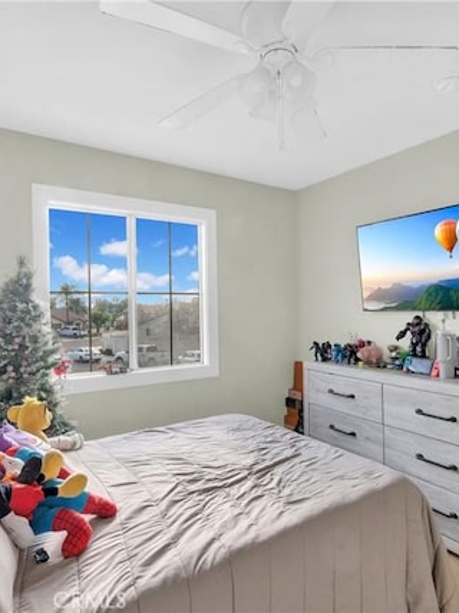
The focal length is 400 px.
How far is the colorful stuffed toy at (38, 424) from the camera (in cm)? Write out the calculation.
Opposite edges: (9, 406), (82, 445)
Physical size: about 39.9 cm
Size in the image = sqrt((82 - 9)^2 + (445 - 406)^2) = 83 px
Depth = focal length * physical size / size in the image = 400 * 39.9 / 83 = 192.3 cm
